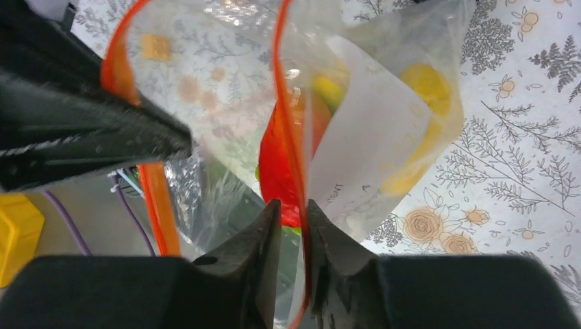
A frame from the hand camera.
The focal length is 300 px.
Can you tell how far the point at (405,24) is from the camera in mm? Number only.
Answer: 301
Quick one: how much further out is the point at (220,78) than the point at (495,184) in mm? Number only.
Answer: 100
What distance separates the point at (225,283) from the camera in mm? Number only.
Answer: 46
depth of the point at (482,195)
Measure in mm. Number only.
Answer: 305
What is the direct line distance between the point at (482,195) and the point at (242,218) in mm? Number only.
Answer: 296
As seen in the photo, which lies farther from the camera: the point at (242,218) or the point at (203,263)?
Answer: point at (242,218)
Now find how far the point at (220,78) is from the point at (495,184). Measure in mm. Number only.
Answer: 347
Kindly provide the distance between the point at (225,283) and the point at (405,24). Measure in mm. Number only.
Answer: 329
